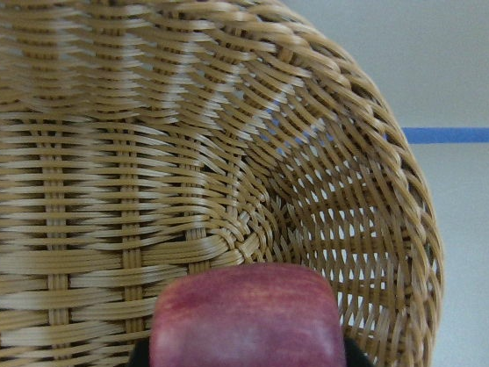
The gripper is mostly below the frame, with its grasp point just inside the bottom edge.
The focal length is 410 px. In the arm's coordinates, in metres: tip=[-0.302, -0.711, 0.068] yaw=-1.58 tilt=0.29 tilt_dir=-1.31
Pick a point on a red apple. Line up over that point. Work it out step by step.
Red apple: pixel (248, 342)
Spot straight below the gripper: (244, 360)
Gap right in the picture ~ -0.009 m
Gap up in the picture ~ 0.018 m
Picture right, in the arm's axes = (cos(yaw), sin(yaw)) = (cos(-1.58), sin(-1.58)) = (-0.009, -1.000)
Picture up, in the arm's axes = (-sin(yaw), cos(yaw)) = (1.000, -0.009)
Move = gap right * picture right + gap up * picture up = -0.009 * (-0.009, -1.000) + 0.018 * (1.000, -0.009) = (0.018, 0.009) m
Target = tip + move = (-0.302, -0.711) + (0.018, 0.009) = (-0.284, -0.702) m
Distance to move = sqrt(0.018**2 + 0.009**2) = 0.02012 m
Lined up before the move (within 0.02 m)? 0.02012 >= 0.02, so no
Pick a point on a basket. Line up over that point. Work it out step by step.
Basket: pixel (126, 147)
Spot straight below the gripper: (244, 360)
Gap right in the picture ~ -0.040 m
Gap up in the picture ~ 0.090 m
Picture right, in the arm's axes = (cos(yaw), sin(yaw)) = (cos(-1.58), sin(-1.58)) = (-0.009, -1.000)
Picture up, in the arm's axes = (-sin(yaw), cos(yaw)) = (1.000, -0.009)
Move = gap right * picture right + gap up * picture up = -0.040 * (-0.009, -1.000) + 0.090 * (1.000, -0.009) = (0.090, 0.039) m
Target = tip + move = (-0.302, -0.711) + (0.090, 0.039) = (-0.212, -0.672) m
Distance to move = sqrt(0.090**2 + 0.039**2) = 0.098 m
Lined up before the move (within 0.02 m)? 0.098 >= 0.02, so no
